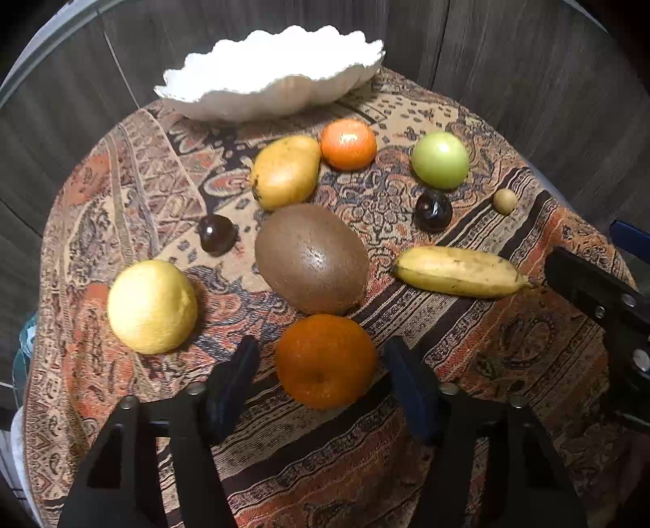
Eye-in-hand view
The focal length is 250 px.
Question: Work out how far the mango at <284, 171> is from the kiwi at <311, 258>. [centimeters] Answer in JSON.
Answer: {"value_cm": 7.5}

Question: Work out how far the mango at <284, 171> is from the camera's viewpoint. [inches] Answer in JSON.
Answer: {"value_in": 5.9}

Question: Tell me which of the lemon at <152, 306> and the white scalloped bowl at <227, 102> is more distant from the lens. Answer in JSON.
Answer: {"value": "white scalloped bowl"}

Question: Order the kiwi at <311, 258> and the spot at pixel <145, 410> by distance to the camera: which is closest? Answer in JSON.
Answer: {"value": "spot at pixel <145, 410>"}

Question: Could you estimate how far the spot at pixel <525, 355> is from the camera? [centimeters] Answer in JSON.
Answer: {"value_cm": 12.8}

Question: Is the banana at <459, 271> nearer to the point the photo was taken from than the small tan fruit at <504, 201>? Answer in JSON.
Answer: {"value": true}

